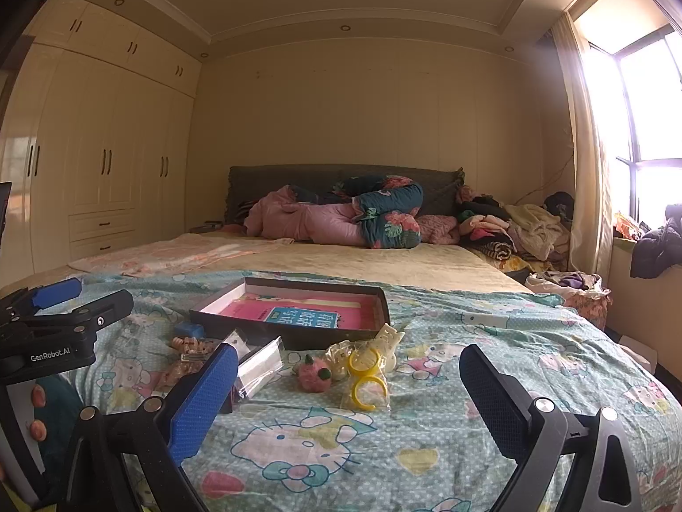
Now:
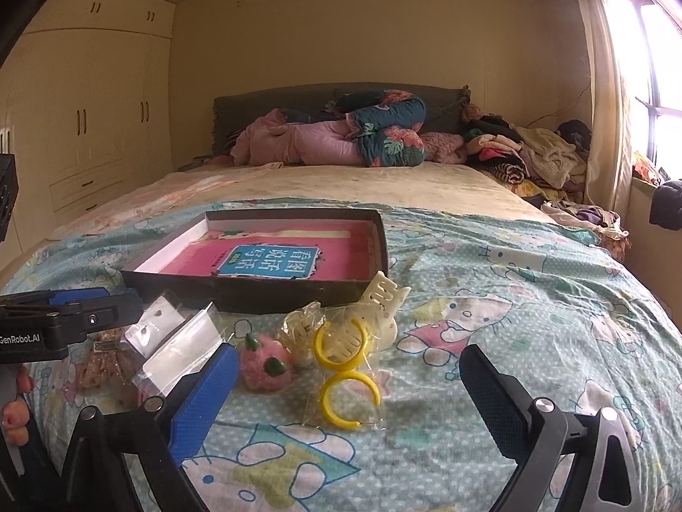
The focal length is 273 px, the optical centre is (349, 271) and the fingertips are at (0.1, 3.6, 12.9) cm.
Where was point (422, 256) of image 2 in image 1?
[413, 320]
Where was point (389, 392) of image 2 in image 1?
[392, 392]
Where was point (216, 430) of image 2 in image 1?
[283, 411]
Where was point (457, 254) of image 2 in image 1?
[439, 319]
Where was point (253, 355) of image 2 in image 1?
[310, 367]
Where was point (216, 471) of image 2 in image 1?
[286, 432]
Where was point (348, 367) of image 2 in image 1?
[369, 373]
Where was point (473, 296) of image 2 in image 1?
[446, 343]
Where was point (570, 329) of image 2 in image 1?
[518, 361]
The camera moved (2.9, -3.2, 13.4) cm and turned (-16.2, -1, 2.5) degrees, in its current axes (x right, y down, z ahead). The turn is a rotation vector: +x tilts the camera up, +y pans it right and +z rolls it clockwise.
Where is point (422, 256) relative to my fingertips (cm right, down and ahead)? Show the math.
Match in image 1: (413, 320)
Lens distortion: too large to triangulate
Depth: about 33.7 cm
Right of the camera: about 9.3 cm
Down from the camera: about -1.8 cm
From the fingertips = (right, down, depth) - fingertips = (9.3, -1.8, 33.7) - (0.1, 3.6, 12.9) = (9.2, -5.4, 20.8) cm
If I closed now, would that point be between the fingertips? no
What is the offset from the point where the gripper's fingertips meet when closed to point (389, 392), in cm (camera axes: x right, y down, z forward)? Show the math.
Match in image 1: (392, 392)
Lens distortion: too large to triangulate
Depth: about 17.0 cm
Right of the camera: about 2.7 cm
Down from the camera: about 8.2 cm
From the fingertips = (right, down, depth) - fingertips = (2.7, 8.2, 17.0) - (0.1, 3.6, 12.9) = (2.6, 4.6, 4.1) cm
If I closed now, would that point be between the fingertips? no
